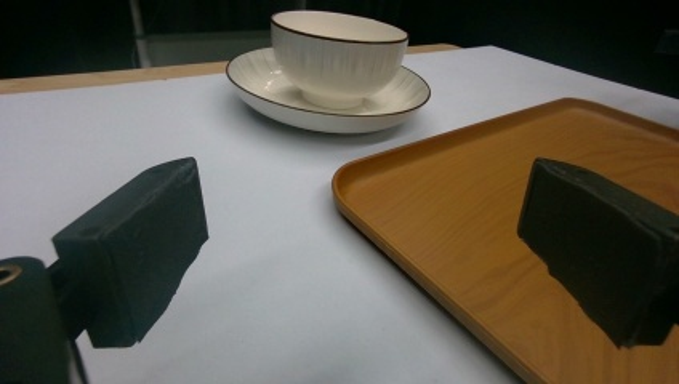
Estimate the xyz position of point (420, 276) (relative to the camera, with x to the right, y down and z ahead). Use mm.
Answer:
(36, 37, 155)

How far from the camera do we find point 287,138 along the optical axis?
0.886ft

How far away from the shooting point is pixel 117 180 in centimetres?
20.1

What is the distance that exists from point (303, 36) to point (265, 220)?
14.1cm

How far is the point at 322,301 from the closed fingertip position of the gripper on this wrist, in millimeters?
69

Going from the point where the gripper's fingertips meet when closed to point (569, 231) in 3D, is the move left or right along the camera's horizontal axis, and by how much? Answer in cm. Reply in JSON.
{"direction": "right", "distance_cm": 4.7}

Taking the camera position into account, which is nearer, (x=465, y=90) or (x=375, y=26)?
(x=375, y=26)

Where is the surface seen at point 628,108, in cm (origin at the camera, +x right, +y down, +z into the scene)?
(37.2, -10.9, 44.4)

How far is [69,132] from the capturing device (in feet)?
0.781

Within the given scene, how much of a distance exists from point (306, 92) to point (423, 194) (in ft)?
0.449

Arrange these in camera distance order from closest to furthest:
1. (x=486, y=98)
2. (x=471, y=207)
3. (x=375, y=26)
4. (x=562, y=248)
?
1. (x=562, y=248)
2. (x=471, y=207)
3. (x=375, y=26)
4. (x=486, y=98)

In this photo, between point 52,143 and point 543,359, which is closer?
point 543,359

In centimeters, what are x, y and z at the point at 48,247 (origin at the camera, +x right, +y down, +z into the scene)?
(-13.1, 2.5, 15.5)

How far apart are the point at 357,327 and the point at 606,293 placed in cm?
9.4

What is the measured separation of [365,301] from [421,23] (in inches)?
55.08

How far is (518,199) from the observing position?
23.2 centimetres

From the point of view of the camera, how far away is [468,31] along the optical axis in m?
1.112

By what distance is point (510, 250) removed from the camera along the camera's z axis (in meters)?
0.188

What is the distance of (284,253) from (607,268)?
0.131 meters

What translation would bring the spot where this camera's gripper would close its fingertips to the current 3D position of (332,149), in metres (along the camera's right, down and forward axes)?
(-0.010, -0.027, 0.154)

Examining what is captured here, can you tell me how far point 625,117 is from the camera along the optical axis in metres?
0.377

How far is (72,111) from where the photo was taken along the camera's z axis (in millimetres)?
266

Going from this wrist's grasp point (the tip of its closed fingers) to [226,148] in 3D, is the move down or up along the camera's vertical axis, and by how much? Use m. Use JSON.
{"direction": "up", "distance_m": 0.027}

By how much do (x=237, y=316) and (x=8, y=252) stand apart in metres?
0.106

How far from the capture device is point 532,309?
0.157m

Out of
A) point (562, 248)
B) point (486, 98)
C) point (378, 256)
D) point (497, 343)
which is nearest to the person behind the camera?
point (562, 248)

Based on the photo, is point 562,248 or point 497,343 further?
point 497,343
